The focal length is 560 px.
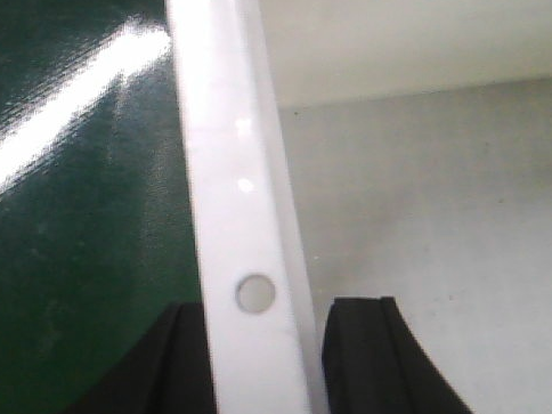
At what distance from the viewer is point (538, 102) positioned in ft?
1.109

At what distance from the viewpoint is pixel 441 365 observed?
0.298m

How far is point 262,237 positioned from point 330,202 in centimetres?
21.5

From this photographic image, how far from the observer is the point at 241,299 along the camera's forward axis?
0.297 feet

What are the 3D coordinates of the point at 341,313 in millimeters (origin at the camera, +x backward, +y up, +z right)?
(-100, -19, 12)

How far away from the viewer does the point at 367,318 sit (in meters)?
0.099

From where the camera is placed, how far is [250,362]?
3.41 inches

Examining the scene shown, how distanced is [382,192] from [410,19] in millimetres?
111

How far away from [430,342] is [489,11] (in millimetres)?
166

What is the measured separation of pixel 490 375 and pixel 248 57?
252 mm

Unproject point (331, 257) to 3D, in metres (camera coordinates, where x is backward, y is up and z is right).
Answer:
(-0.300, -0.027, 0.029)

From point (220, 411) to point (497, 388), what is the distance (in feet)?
0.833

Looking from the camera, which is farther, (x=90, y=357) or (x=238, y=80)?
(x=90, y=357)

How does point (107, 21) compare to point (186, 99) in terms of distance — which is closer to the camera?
point (186, 99)

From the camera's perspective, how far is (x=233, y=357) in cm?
8.7

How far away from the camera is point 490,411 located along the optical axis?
11.59 inches

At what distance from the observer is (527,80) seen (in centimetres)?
33.9

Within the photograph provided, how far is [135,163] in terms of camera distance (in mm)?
332

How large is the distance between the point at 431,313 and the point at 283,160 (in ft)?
0.728

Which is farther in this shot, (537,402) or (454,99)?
(454,99)

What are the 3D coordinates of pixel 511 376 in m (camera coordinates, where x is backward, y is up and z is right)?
(-0.297, -0.089, 0.123)

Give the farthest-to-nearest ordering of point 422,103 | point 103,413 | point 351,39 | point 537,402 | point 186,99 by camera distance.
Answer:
point 422,103
point 537,402
point 351,39
point 186,99
point 103,413

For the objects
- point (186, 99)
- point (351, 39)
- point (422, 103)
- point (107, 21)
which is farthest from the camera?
point (107, 21)
